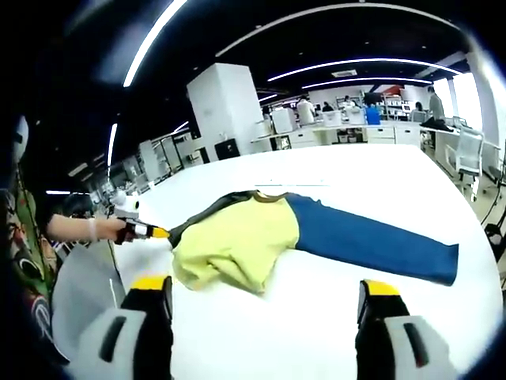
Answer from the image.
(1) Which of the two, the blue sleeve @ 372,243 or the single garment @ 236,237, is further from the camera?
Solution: The single garment
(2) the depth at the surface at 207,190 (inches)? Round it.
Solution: Approx. 30 inches
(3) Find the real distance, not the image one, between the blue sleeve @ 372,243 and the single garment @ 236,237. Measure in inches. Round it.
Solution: Approx. 11 inches
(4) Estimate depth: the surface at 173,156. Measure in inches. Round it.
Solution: Approx. 214 inches
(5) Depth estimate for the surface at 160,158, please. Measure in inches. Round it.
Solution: Approx. 201 inches
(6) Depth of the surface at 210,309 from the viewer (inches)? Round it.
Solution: Approx. 8 inches
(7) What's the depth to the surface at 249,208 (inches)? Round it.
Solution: Approx. 18 inches
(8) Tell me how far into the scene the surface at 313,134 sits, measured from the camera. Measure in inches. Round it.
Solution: Approx. 86 inches
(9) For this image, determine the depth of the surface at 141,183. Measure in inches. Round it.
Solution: Approx. 164 inches
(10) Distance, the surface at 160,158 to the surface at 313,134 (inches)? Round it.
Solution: Approx. 212 inches
